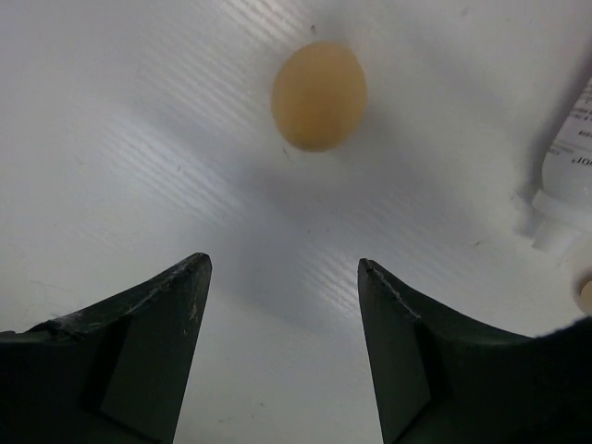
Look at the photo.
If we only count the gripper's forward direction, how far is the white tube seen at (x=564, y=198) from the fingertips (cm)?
2.8 centimeters forward.
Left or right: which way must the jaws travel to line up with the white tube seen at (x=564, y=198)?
Right, judging by the image.
